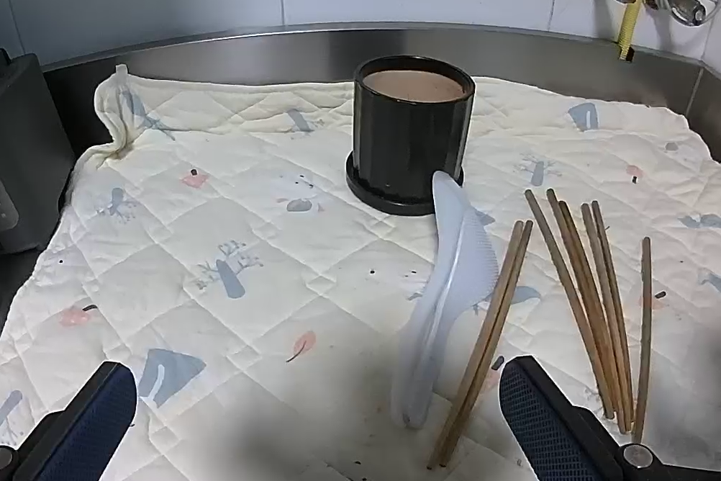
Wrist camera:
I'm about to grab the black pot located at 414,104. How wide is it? Around 96 millimeters across.
